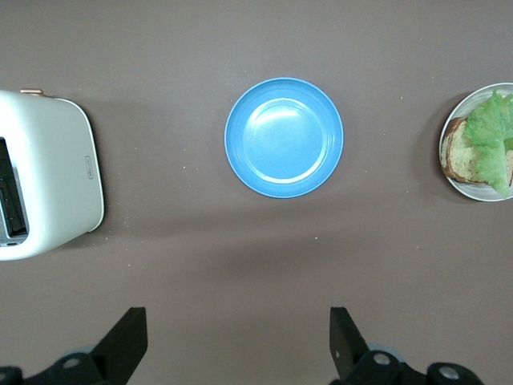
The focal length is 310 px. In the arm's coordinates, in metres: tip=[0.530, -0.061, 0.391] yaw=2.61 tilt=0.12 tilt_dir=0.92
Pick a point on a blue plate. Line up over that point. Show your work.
Blue plate: at (284, 132)
Going straight down, the gripper lands at: (255, 186)
Error right in the image ≈ 0.050 m
Error up in the image ≈ 0.091 m
Image right, in the arm's axes = (cos(yaw), sin(yaw)) = (cos(2.61), sin(2.61)) = (-0.862, 0.507)
Image up, in the arm's axes = (-sin(yaw), cos(yaw)) = (-0.507, -0.862)
Move = error right × image right + error up × image up = 0.050 × (-0.862, 0.507) + 0.091 × (-0.507, -0.862) = (-0.089, -0.053) m
Goal = tip + move = (0.530, -0.061) + (-0.089, -0.053) = (0.441, -0.114) m
Length of the move = √((-0.089)² + (-0.053)²) = 0.104 m
Lined up before moving (within 0.02 m)? 0.104 ≥ 0.02, so no
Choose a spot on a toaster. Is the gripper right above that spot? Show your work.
Toaster: at (50, 182)
Going straight down, the gripper lands at: (255, 186)
Error right in the image ≈ -0.272 m
Error up in the image ≈ 0.034 m
Image right, in the arm's axes = (cos(yaw), sin(yaw)) = (cos(2.61), sin(2.61)) = (-0.862, 0.507)
Image up, in the arm's axes = (-sin(yaw), cos(yaw)) = (-0.507, -0.862)
Move = error right × image right + error up × image up = -0.272 × (-0.862, 0.507) + 0.034 × (-0.507, -0.862) = (0.217, -0.167) m
Goal = tip + move = (0.530, -0.061) + (0.217, -0.167) = (0.747, -0.228) m
Length of the move = √(0.217² + (-0.167)²) = 0.274 m
Lined up (within 0.02 m)? 0.274 ≥ 0.02, so no
